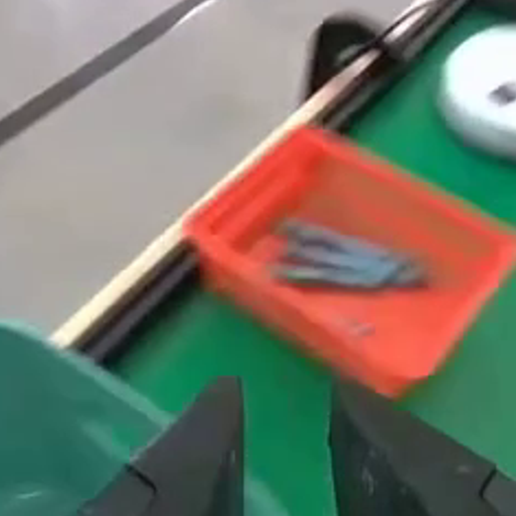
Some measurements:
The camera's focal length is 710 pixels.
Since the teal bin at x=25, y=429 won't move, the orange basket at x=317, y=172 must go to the left in the image to meet it.
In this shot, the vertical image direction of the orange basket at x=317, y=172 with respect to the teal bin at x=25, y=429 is up.
